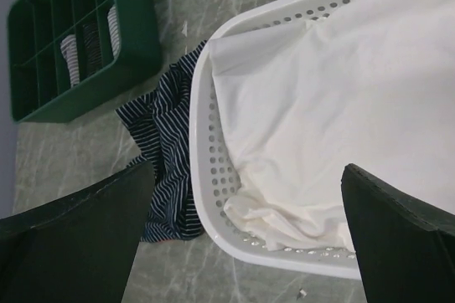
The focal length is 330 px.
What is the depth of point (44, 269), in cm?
7.6
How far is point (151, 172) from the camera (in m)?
0.15
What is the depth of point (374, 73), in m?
0.27
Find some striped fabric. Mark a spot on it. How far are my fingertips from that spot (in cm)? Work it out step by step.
Where the fingertips would meet: pixel (245, 170), depth ≈ 14.9 cm
Striped fabric: pixel (156, 118), depth ≈ 43.4 cm
Forward = object depth - fingertip depth = 43.4 - 14.9 = 28.5 cm
Right of the fingertips ≈ -12.8 cm
Down from the fingertips ≈ -3.3 cm
Distance = √(forward² + right² + down²) = √(28.5² + (-12.8)² + (-3.3)²) = 31.4 cm
